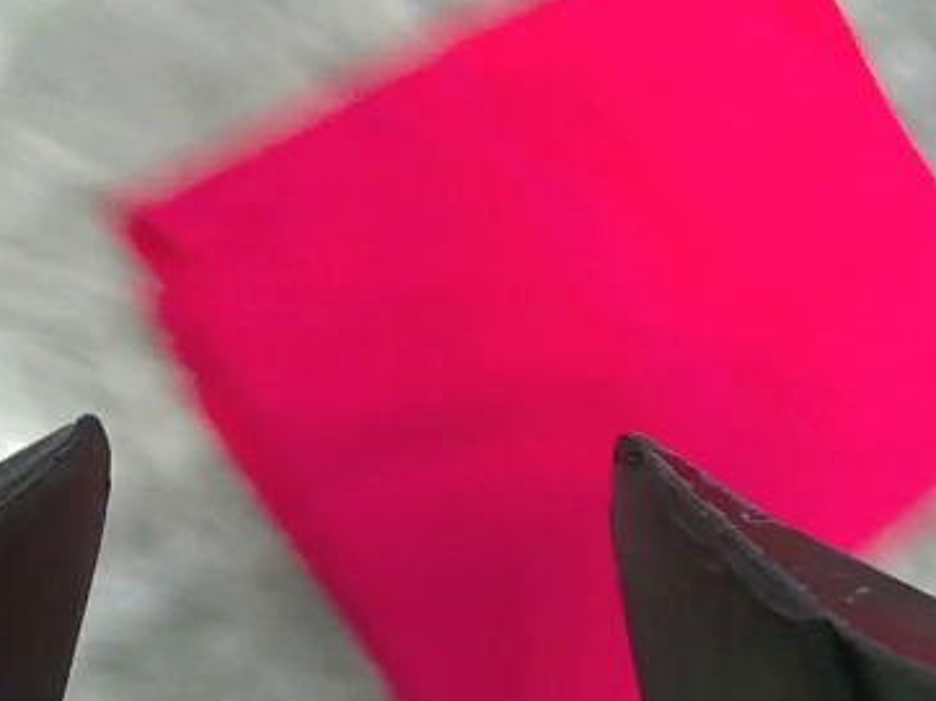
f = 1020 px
Along the tool axis, the pink cloth at (645, 208) sits beyond the tool tip by 17.0 cm.
Relative to the end effector, the pink cloth at (645, 208) falls on the right.
